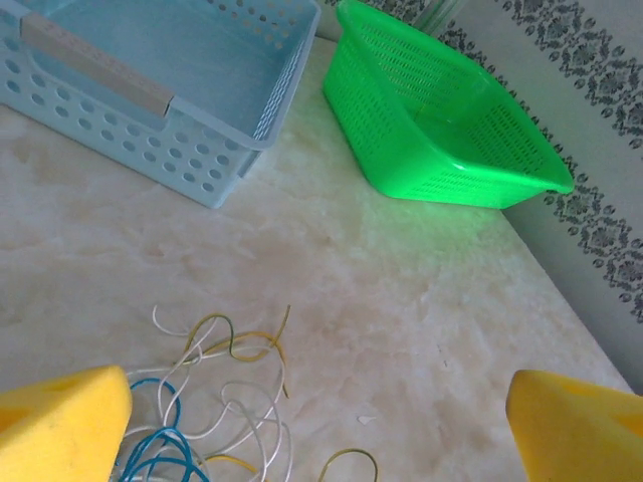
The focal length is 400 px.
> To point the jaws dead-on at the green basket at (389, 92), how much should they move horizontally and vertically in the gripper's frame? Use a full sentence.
The alignment correction needed for the green basket at (389, 92) in the gripper's own frame is 6.7 centimetres to the right and 3.7 centimetres up.
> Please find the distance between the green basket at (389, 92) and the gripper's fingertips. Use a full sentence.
From the end effector fingertips to the green basket at (389, 92) it is 34.0 centimetres.
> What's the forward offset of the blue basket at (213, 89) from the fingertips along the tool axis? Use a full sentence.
Ignoring sideways offset, the blue basket at (213, 89) is ahead of the fingertips along the tool axis by 34.2 centimetres.
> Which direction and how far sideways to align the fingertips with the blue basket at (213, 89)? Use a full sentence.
The lateral move that lines the hand up with the blue basket at (213, 89) is 10.2 centimetres to the left.
